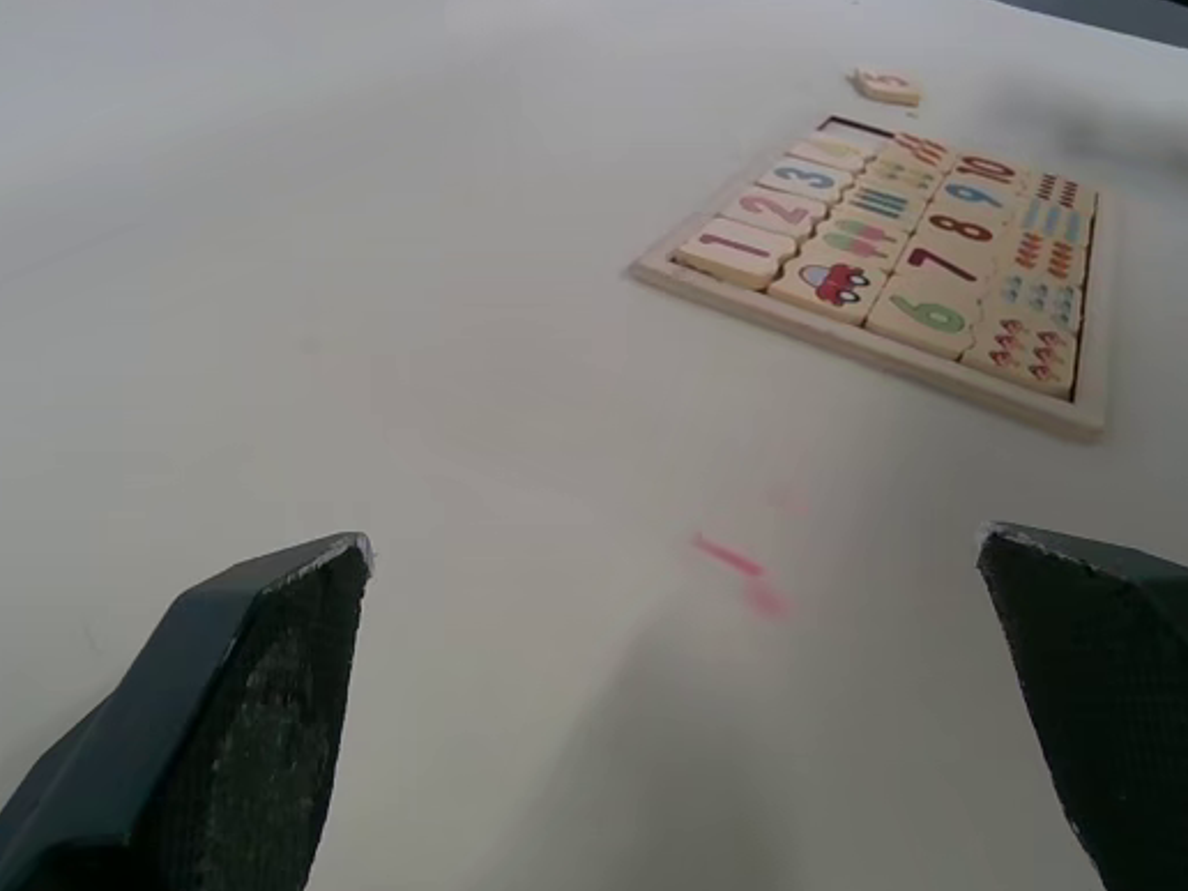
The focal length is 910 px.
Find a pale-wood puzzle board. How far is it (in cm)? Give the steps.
Pixel: (942, 263)
Endpoints: (734, 183), (1108, 320)
Size in the image = sqrt((1108 - 734)^2 + (320 - 183)^2) = 398 px
Actual size: about 12.6 cm
Depth = focal length * actual size / size in the image = 910 * 12.6 / 398 = 28.8 cm
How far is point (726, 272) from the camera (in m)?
0.258
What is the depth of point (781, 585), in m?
0.169
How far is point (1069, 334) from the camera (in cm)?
25.9
